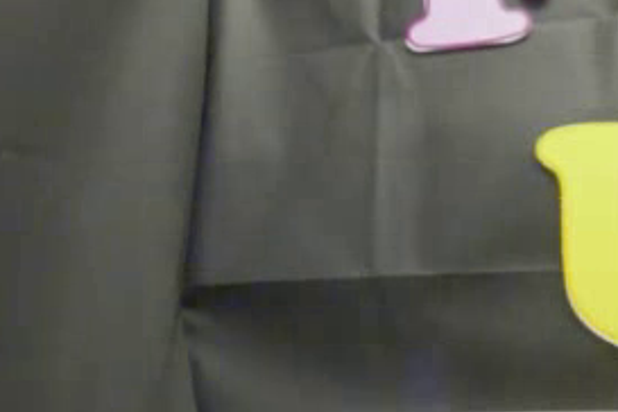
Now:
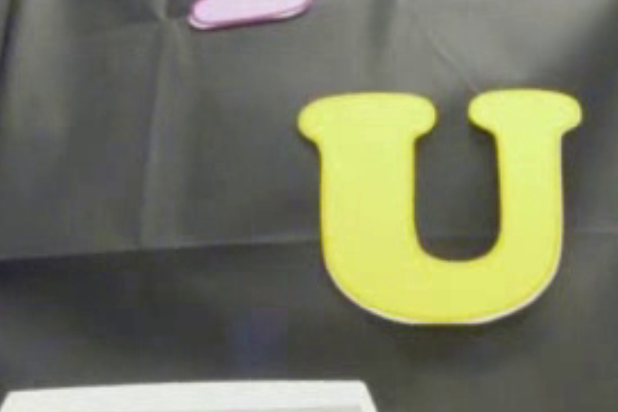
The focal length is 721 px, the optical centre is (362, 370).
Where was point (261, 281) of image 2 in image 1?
[498, 311]
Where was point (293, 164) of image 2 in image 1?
[527, 192]
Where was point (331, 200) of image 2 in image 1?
[572, 230]
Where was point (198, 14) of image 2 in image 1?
[414, 37]
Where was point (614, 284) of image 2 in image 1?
out of view
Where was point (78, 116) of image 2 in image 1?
[298, 140]
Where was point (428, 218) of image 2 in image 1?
out of view
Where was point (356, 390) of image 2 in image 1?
out of view
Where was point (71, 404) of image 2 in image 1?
out of view
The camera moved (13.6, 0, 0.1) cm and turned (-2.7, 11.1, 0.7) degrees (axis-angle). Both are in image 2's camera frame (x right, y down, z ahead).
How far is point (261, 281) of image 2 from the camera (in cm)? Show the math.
Match in image 1: (498, 311)
Lens distortion: too large to triangulate
Depth by eye ≈ 94.5 cm
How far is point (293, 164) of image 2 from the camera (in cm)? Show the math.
Match in image 1: (527, 192)
Lens distortion: too large to triangulate
Depth by eye ≈ 93.2 cm
